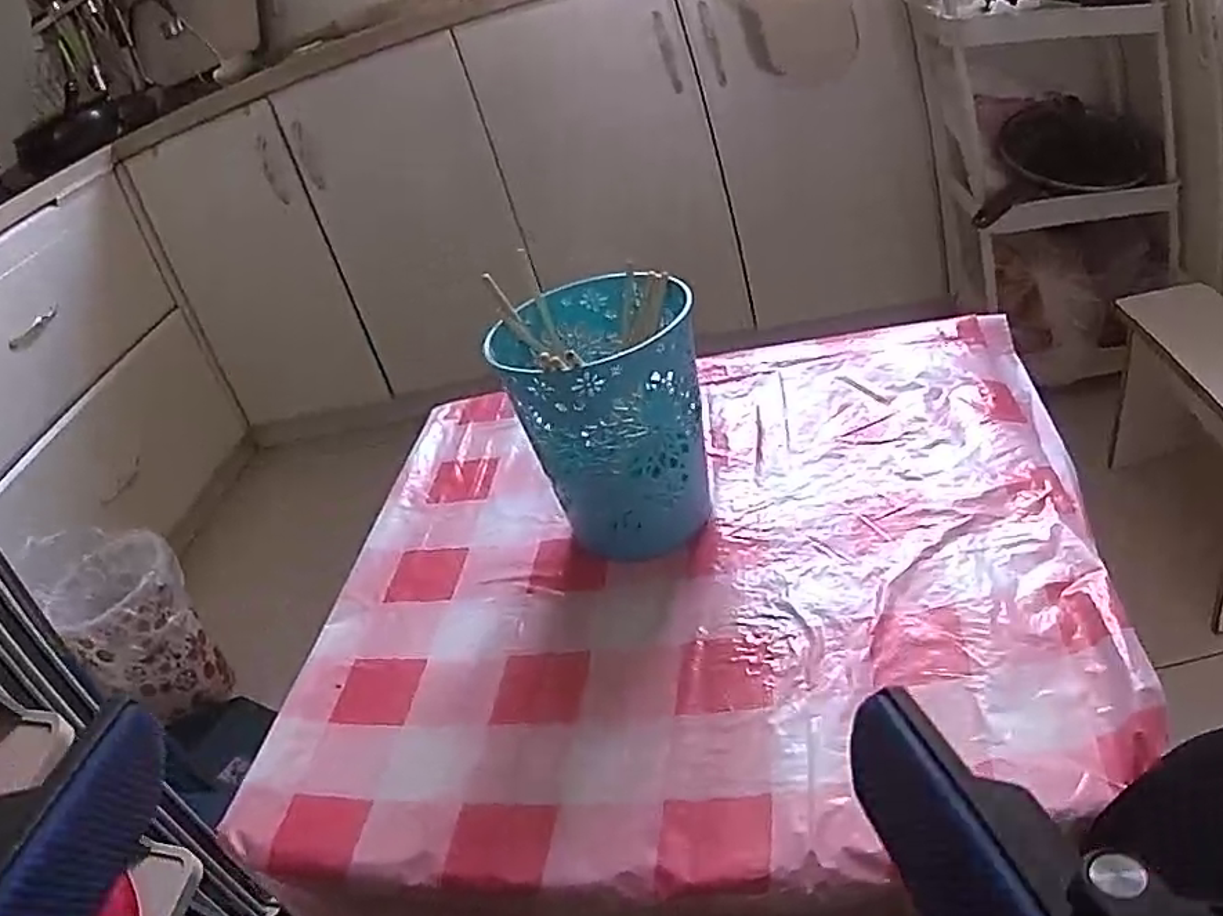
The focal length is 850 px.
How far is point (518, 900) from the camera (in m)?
0.38
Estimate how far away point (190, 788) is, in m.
0.88
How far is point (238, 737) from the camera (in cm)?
115.0
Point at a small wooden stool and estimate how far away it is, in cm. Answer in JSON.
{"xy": [1202, 361], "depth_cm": 74.8}
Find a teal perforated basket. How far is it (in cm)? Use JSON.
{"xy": [619, 435], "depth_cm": 50.8}
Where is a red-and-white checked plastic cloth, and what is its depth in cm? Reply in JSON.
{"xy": [550, 792], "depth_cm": 42.9}
